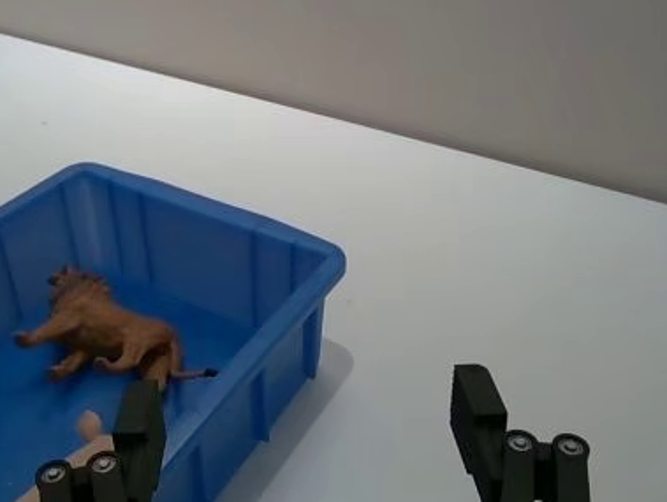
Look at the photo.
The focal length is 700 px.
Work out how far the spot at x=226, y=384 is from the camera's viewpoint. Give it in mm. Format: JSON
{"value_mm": 269}
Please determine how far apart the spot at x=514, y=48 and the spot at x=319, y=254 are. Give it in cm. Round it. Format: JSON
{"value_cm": 28}
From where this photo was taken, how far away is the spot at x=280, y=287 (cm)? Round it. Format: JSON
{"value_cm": 36}
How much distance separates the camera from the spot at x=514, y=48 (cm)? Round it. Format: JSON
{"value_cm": 52}
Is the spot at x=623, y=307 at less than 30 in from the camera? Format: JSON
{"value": true}
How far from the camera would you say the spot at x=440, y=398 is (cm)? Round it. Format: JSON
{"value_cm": 36}
